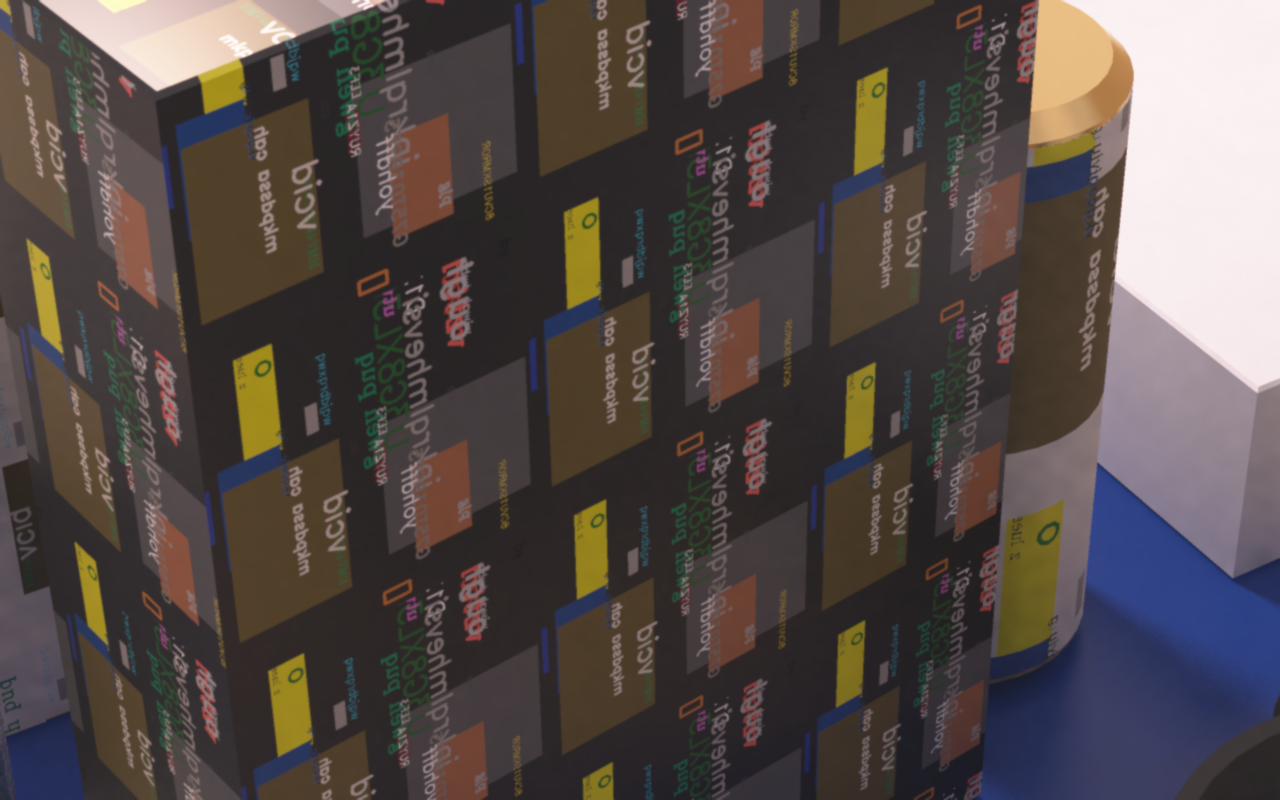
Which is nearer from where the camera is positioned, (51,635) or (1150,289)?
(51,635)

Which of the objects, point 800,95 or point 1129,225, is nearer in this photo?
point 800,95

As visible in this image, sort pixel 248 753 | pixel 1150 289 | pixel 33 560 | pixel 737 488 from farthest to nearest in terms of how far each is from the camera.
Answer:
pixel 1150 289 > pixel 33 560 > pixel 737 488 > pixel 248 753

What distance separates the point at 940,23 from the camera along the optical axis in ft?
1.579

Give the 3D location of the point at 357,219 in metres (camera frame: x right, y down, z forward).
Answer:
(-0.038, -0.024, 0.423)

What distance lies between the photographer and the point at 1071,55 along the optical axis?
0.559 meters

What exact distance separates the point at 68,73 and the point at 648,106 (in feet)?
0.280

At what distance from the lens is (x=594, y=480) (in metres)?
0.481

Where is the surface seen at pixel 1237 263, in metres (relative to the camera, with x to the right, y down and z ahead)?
(0.125, -0.028, 0.654)

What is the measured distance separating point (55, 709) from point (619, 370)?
196mm

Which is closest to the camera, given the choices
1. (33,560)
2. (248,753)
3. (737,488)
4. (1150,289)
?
(248,753)

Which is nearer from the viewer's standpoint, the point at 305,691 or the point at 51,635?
the point at 305,691

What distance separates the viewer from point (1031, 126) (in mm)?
544

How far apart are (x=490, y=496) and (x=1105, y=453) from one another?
9.54 inches

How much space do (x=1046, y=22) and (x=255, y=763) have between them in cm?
20.8

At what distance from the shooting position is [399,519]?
0.457 metres

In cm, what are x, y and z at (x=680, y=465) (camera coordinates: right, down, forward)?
(0.6, 1.0, 49.3)

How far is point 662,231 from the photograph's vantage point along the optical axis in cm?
46.3

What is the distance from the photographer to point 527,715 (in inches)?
19.61

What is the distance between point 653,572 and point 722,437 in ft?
0.081

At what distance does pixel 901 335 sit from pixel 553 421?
0.240ft

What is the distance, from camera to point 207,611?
445 millimetres

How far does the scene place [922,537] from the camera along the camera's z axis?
1.789 feet
